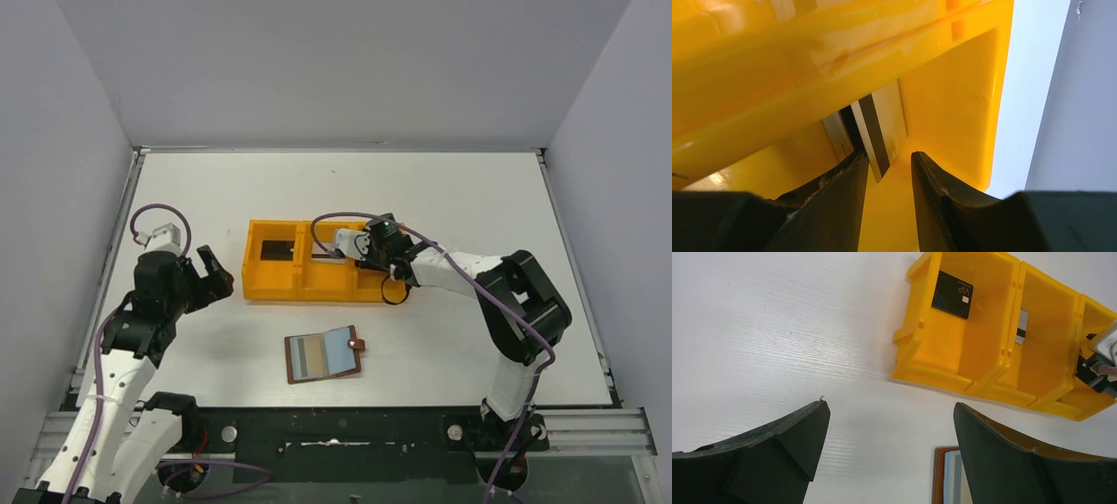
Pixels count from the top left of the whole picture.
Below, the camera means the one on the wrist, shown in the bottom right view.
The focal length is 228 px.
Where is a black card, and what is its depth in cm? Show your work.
Pixel: (952, 295)
Edge pixels: (947, 312), (959, 279)
Apparent size = √((959 − 947)² + (312 − 279)²) = 35 px
Physical size ≈ 5.2 cm
Distance = focal length × physical size ÷ apparent size = 228 × 5.2 ÷ 35 = 33.9 cm
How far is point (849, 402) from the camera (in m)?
0.282
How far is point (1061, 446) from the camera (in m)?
0.424
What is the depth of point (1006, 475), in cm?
7.5
